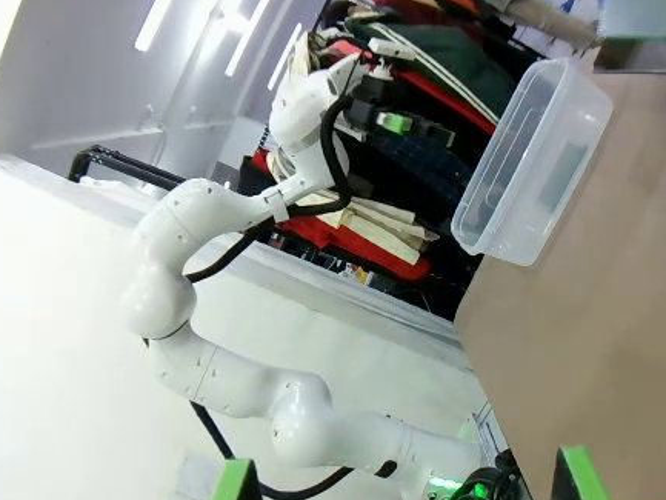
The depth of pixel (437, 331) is 7.7 ft.
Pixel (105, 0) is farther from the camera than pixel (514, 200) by 5.6 ft.
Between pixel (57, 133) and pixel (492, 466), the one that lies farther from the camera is pixel (57, 133).
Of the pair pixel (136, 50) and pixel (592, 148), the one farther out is pixel (136, 50).
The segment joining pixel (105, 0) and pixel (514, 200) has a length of 8.2 ft.
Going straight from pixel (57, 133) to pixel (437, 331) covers 7.0 ft.
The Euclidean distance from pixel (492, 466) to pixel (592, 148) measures 1.8 ft.
